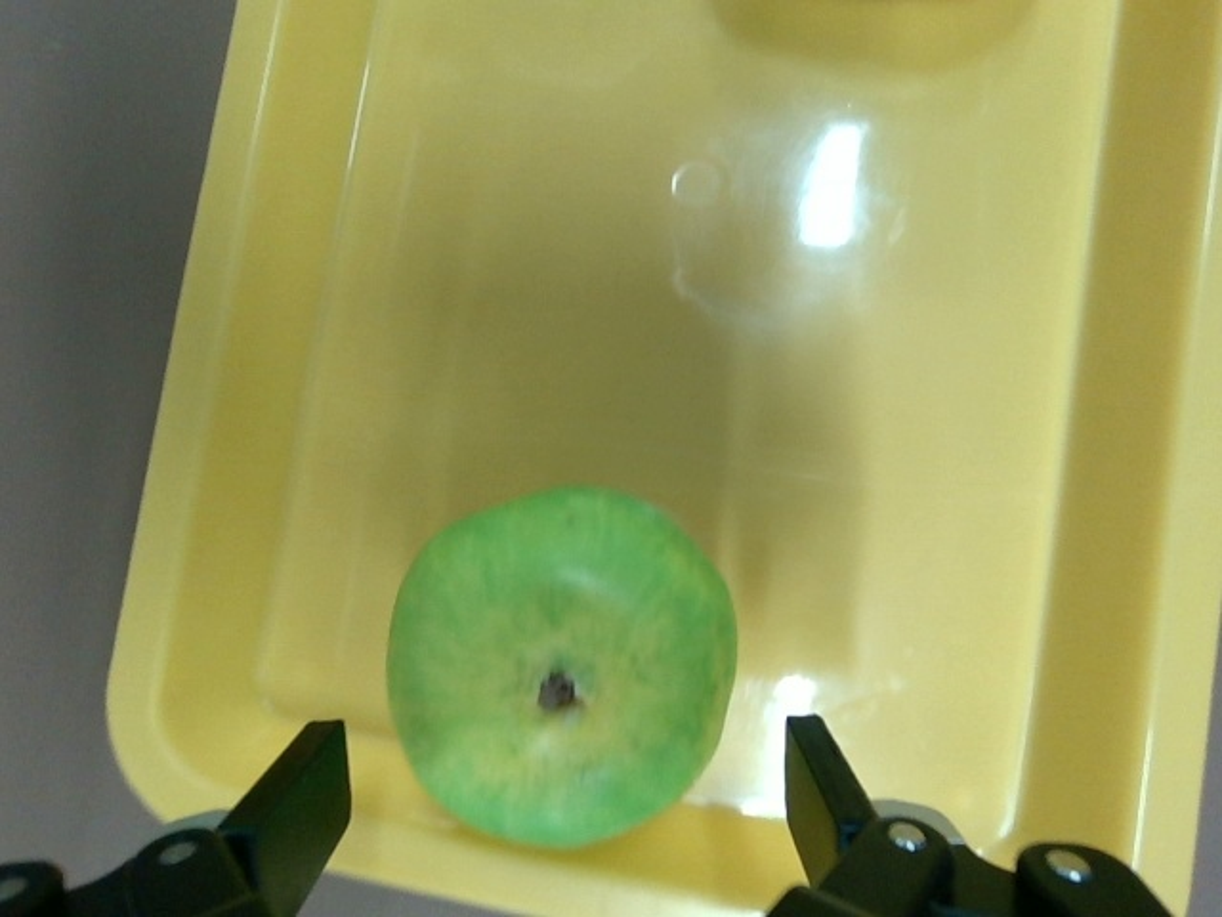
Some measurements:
Input: For a two-finger grasp, how wide is the apple?
(A) 0.105m
(B) 0.046m
(C) 0.069m
(D) 0.158m
Output: (C)
Input: Straight-line distance, the tray seen at [837, 277] to the apple seen at [562, 654]?
(A) 0.078m
(B) 0.385m
(C) 0.133m
(D) 0.226m
Output: (C)
